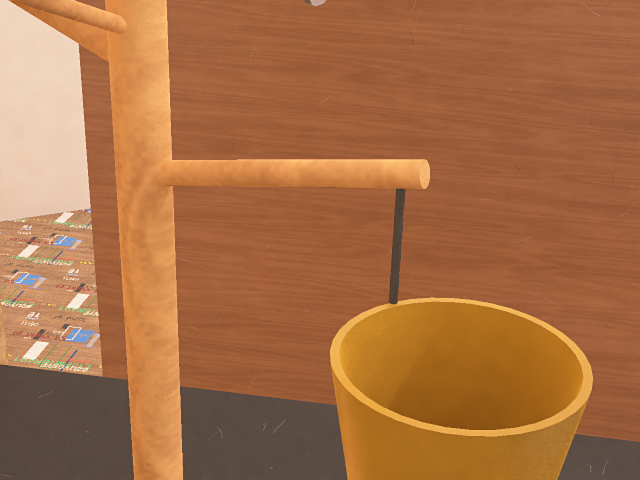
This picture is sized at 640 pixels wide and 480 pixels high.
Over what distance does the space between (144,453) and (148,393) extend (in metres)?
0.031

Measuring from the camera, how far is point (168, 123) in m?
0.362

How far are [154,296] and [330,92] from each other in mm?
430

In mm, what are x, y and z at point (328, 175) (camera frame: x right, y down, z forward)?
(3, -22, 331)

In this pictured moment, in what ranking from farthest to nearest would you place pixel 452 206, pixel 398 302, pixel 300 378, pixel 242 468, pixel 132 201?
1. pixel 300 378
2. pixel 452 206
3. pixel 242 468
4. pixel 132 201
5. pixel 398 302

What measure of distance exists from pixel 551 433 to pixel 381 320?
0.258 feet

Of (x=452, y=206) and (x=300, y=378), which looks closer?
(x=452, y=206)

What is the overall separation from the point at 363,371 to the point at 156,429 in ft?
0.381

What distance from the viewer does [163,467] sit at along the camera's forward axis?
0.417 metres

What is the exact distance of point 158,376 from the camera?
15.69 inches

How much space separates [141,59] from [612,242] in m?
0.545

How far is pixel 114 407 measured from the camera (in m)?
0.628

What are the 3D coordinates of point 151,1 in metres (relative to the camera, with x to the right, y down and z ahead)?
(-0.059, -0.083, 0.338)

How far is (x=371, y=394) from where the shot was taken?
342 millimetres

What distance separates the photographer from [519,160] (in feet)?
2.555

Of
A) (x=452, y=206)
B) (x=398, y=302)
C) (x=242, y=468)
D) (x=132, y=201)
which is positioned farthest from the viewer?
(x=452, y=206)

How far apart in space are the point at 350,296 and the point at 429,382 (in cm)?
50.1

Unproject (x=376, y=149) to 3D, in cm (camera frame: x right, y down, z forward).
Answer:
(4.6, -7.4, 79.5)

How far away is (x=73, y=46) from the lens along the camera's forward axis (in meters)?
3.119

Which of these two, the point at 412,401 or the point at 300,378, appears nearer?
the point at 412,401

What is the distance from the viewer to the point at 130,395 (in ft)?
1.338

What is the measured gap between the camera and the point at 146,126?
0.354 m
